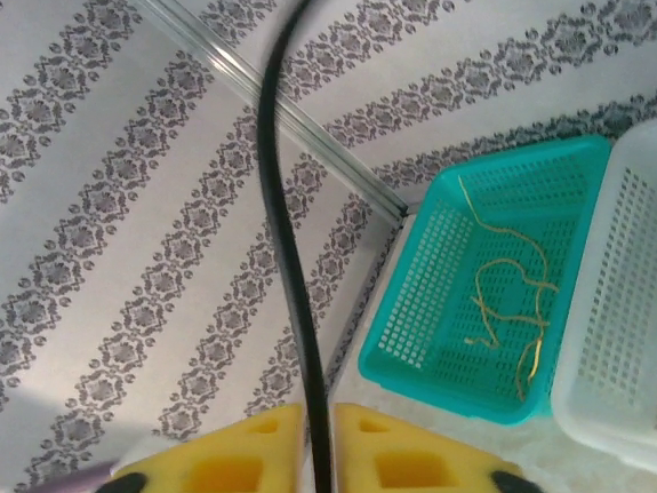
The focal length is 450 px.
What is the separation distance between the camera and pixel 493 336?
60.4cm

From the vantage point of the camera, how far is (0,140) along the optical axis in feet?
1.881

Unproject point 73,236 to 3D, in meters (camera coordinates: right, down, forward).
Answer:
(-0.360, -0.015, 0.622)

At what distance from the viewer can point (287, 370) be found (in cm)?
82.0

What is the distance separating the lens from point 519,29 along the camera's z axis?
0.511 meters

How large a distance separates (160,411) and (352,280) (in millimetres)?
428

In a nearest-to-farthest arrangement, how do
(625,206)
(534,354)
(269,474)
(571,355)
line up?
(269,474) → (571,355) → (625,206) → (534,354)

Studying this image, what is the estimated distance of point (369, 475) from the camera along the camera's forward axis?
63 millimetres

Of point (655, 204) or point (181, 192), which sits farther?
point (181, 192)

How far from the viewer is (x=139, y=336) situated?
26.43 inches

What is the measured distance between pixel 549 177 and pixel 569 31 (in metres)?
0.183

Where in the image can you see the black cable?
(287, 239)

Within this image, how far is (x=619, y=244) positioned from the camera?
469 millimetres

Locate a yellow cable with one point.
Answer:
[510, 296]

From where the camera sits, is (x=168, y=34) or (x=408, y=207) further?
(x=408, y=207)

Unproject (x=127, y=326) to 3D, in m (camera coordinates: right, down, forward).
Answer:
(-0.302, 0.120, 0.661)

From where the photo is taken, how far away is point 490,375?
577 mm

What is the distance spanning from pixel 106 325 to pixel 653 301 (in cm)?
68.7

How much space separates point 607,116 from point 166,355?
696 mm
